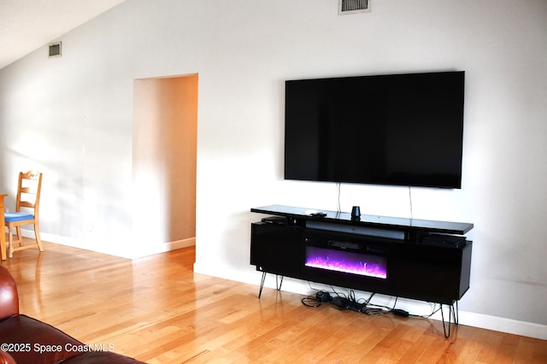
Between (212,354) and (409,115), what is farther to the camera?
(409,115)

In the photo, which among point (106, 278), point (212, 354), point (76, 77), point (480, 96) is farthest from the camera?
point (76, 77)

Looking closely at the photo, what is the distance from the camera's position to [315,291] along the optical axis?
431 cm

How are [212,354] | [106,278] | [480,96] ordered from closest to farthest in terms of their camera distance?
[212,354], [480,96], [106,278]

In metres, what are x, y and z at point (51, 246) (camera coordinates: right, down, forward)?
(-2.79, 0.81, 6.14)

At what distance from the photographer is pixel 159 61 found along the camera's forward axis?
5.41m

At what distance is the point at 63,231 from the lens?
6.30 metres

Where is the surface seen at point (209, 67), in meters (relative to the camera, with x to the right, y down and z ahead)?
(-0.65, -1.17, 4.98)

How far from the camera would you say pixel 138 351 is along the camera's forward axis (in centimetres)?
304

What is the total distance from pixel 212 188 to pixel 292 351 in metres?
2.25

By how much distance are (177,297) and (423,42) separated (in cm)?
289

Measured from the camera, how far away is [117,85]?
5.77 metres

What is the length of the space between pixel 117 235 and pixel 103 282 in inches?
50.5

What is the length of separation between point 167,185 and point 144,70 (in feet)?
4.70

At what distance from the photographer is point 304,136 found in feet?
14.1

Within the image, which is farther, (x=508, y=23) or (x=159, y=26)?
(x=159, y=26)

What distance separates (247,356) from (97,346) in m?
0.95

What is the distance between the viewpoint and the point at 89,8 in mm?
5621

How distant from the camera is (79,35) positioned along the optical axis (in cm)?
604

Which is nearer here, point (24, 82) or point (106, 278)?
point (106, 278)

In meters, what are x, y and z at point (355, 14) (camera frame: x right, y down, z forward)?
(0.68, -1.39, 4.08)

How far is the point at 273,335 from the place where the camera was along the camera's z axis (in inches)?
133

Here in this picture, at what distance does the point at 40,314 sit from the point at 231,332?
1.47 m
